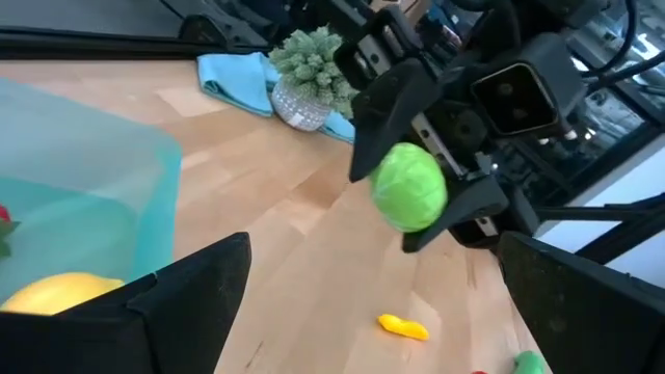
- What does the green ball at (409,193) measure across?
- approximately 4.4 centimeters
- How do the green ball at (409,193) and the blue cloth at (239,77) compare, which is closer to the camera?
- the green ball
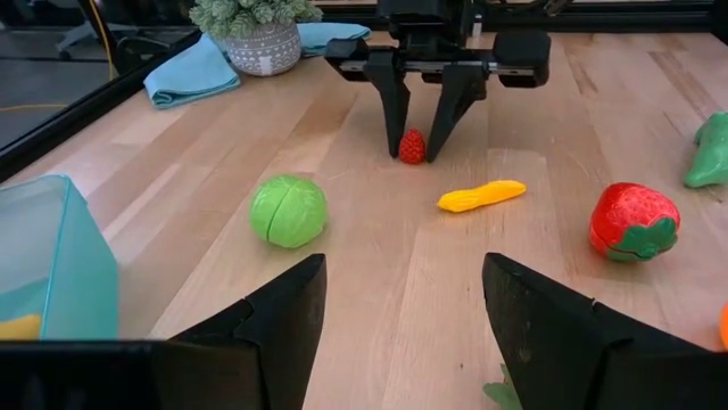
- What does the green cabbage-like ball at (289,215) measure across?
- approximately 4.9 centimeters
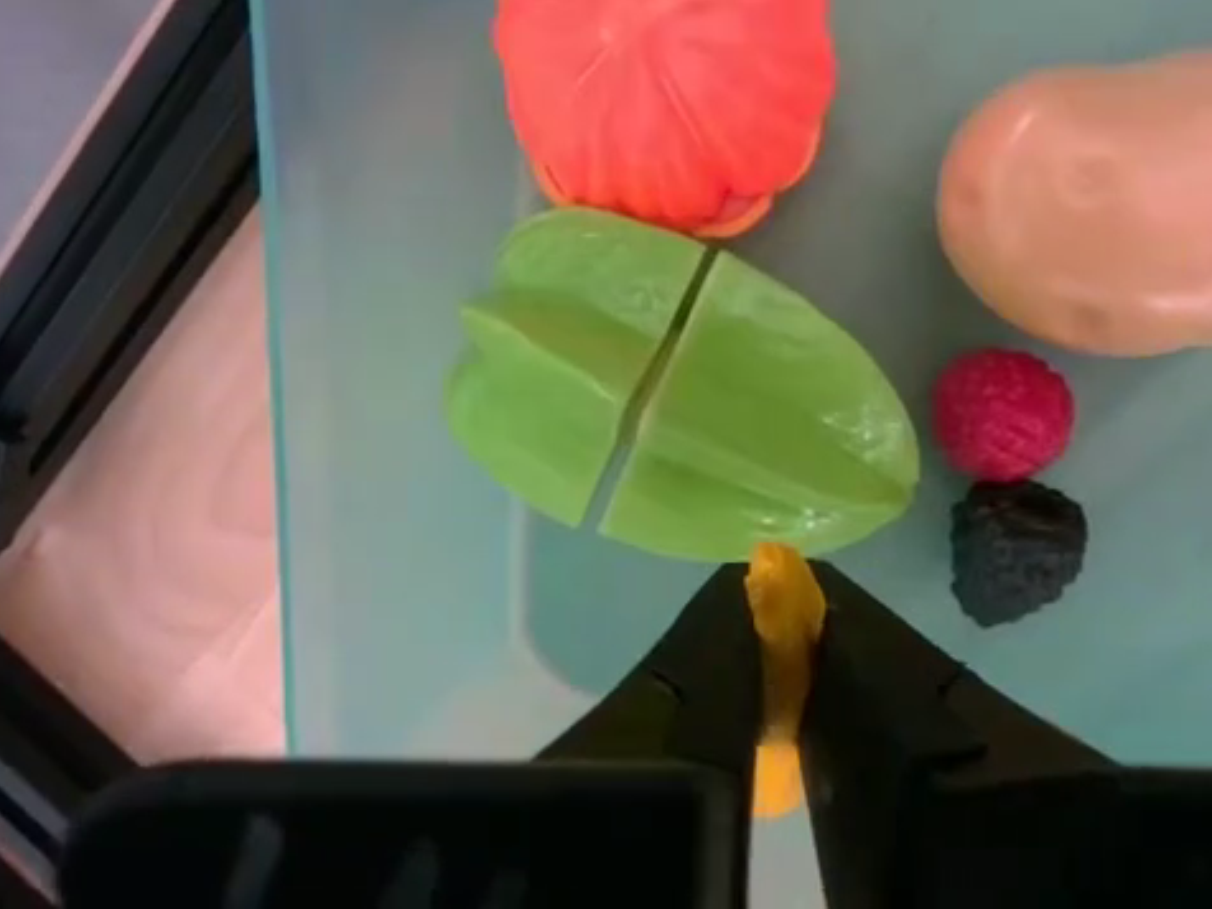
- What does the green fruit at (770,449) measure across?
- approximately 4.6 centimeters
